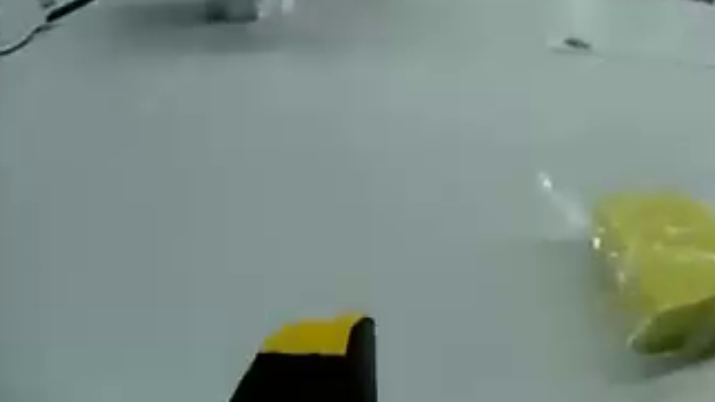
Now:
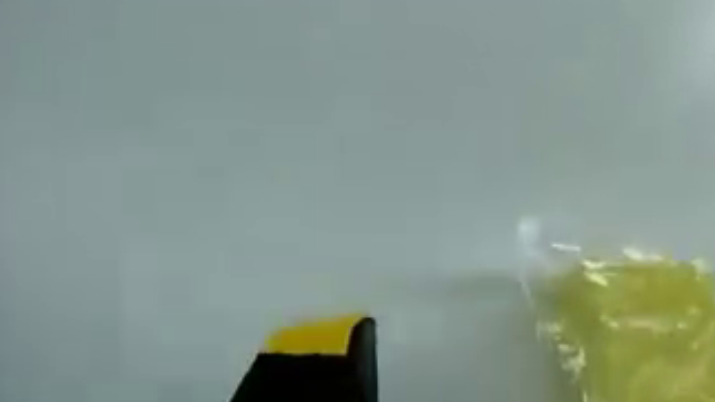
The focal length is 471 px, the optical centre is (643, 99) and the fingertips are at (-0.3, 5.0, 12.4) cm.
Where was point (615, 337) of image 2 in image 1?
[629, 232]
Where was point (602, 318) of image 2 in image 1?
[616, 225]
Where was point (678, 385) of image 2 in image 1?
[685, 254]
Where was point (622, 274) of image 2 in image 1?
[630, 203]
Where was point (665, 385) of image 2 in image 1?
[673, 255]
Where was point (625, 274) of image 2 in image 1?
[632, 202]
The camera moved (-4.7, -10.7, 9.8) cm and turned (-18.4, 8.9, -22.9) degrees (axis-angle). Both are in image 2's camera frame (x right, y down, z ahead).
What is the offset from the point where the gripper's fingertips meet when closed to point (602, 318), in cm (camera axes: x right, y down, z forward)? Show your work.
Match in image 1: (616, 225)
Lens distortion: large, but it has little effect on this depth
With the camera's turn undone = (616, 225) rotated by (18.4, -8.9, 22.9) degrees = (527, 41)
Parallax in y = 41 − 318 = -277 px
Pixels from centre = 41 − 99 = -58 px
Depth = (focal length × move down − pixels from centre × move ahead) ÷ parallax = (471 × (-10.7) − (-58) × 9.8) ÷ (-277) = (-5039.7 − (-568.4)) ÷ (-277) = -4471.3 ÷ (-277) = 16.1 cm
Right of the camera ≈ -1.5 cm
Down from the camera ≈ 8.1 cm
From the fingertips = (right, down, depth) − fingertips = (-1.5, 8.1, 16.1) − (-0.3, 5.0, 12.4) = (-1.2, 3.1, 3.7) cm
Would the fingertips close on that exact spot? no
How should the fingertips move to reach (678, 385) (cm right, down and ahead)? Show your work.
Match in image 1: (685, 254)
Lens distortion: too large to triangulate
Estimated depth ≈ 15.1 cm
Right of the camera ≈ 1.3 cm
Down from the camera ≈ 10.5 cm
From the fingertips = (right, down, depth) − fingertips = (1.3, 10.5, 15.1) − (-0.3, 5.0, 12.4) = (1.6, 5.5, 2.7) cm
Would the fingertips close on that exact spot? no
